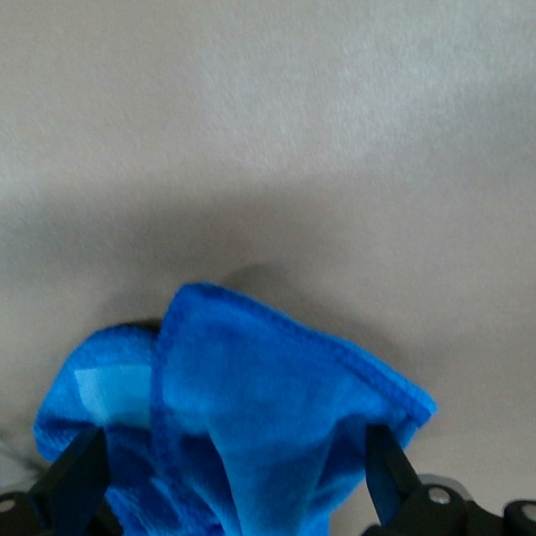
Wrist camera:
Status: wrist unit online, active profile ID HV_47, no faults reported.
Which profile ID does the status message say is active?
The active profile ID is HV_47.
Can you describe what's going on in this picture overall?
A crumpled, fuzzy blue cloth sits at the bottom of the view, between two black gripper fingers. Behind it is a plain, smooth greyish-beige surface with soft shadows and a faint sheen.
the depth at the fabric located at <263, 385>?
137mm.
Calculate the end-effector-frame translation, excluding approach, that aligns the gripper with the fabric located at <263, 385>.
10mm to the right and 28mm up.
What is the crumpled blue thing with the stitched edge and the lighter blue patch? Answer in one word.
Cloth
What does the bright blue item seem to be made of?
Soft, fuzzy fabric
